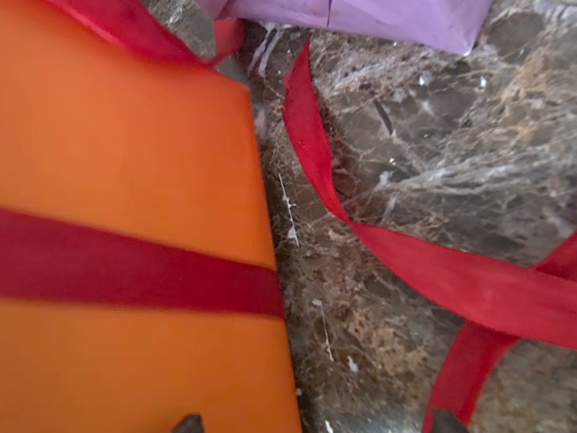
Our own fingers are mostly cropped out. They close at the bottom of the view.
> vertical gripper-frame offset to the orange gift box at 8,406 in meters? Leave out the unit. Count down as positive.
-0.022
> vertical gripper-frame offset to the red ribbon at 542,304 in meters? Leave out the unit. Count down as positive.
-0.029
> Lateral offset direction of the red ribbon at 542,304 relative to the TCP: left or right?
right
> Is the orange gift box on the left or right of the gripper as seen in the photo?
left
